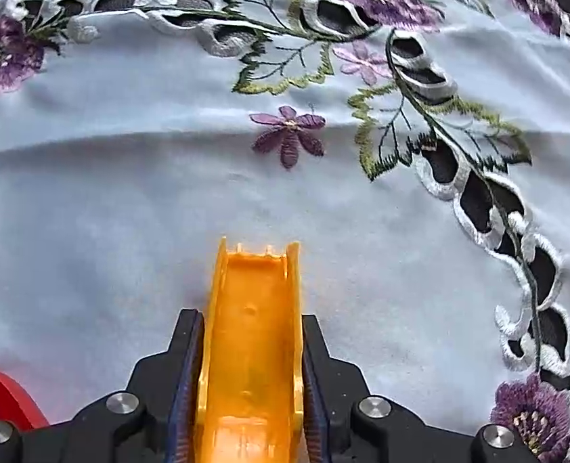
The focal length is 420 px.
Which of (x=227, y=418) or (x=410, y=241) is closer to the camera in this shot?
(x=227, y=418)

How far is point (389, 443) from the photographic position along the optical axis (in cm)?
6.9

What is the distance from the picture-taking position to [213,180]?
0.14m

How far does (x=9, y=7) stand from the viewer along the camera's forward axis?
15.8cm

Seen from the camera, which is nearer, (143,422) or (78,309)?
(143,422)

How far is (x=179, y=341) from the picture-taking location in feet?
0.32

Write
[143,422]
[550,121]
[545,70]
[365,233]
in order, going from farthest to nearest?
1. [545,70]
2. [550,121]
3. [365,233]
4. [143,422]

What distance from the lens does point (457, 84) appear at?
18.7cm

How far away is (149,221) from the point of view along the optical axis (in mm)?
131

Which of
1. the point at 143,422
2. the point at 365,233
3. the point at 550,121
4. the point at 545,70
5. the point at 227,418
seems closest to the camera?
the point at 143,422

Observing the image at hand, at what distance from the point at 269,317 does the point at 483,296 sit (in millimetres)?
83

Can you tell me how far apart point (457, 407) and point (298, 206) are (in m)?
0.09

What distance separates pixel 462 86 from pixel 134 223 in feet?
0.54

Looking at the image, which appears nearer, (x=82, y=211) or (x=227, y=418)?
(x=227, y=418)

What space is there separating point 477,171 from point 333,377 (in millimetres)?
119

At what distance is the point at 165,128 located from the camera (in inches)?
5.73

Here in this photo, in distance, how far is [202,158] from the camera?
0.14 meters

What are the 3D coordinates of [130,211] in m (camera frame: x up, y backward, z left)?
(0.006, -0.131, 0.051)

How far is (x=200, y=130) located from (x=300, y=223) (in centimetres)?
5.0

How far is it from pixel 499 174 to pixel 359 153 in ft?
0.23

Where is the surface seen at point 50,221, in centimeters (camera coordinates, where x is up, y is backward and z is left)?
(0.3, -12.3, 7.8)

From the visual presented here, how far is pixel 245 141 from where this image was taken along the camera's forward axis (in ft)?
0.49

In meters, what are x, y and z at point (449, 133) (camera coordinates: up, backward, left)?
(0.042, -0.171, -0.073)
